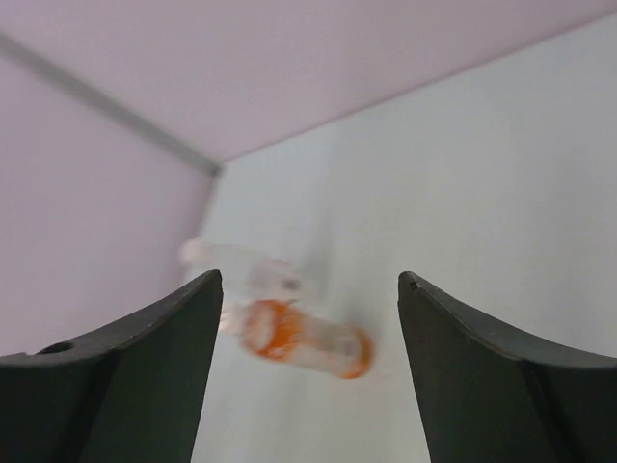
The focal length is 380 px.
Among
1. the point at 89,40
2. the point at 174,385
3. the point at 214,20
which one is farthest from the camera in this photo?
the point at 89,40

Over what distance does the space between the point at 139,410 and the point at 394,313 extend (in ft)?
1.369

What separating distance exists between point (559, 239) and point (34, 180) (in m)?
0.896

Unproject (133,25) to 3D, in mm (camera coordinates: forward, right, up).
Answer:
(600, -289, 335)

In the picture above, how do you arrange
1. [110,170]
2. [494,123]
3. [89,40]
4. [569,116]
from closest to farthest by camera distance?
[569,116] → [494,123] → [89,40] → [110,170]

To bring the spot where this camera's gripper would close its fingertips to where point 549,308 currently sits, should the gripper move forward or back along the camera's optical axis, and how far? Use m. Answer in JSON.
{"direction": "forward", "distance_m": 0.210}

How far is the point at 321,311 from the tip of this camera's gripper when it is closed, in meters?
0.408

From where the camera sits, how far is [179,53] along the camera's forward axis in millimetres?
642

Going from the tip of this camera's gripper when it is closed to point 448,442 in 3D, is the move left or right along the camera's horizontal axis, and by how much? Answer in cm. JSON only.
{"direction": "right", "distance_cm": 3.5}

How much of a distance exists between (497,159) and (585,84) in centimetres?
11.9

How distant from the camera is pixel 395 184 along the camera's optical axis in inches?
21.40

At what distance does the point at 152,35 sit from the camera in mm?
613

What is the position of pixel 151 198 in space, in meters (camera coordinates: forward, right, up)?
(0.928, -0.398, 0.088)

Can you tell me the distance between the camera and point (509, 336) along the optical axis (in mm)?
81

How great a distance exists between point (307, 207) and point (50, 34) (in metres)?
0.538

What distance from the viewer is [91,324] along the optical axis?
31.37 inches

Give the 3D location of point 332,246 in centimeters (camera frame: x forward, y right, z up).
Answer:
(57.9, 3.0, -1.9)

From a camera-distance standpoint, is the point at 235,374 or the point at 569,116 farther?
the point at 235,374

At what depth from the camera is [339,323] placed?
1.696 feet

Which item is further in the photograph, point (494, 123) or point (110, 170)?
point (110, 170)

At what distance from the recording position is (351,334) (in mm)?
478

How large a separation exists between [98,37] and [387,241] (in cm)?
59.2

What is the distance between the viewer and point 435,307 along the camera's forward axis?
0.103 m

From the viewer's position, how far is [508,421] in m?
0.065

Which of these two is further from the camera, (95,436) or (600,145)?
(600,145)

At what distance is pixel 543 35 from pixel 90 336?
59.4 cm

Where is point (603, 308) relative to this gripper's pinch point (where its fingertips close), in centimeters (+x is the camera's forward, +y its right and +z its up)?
(18.3, 26.1, -4.9)
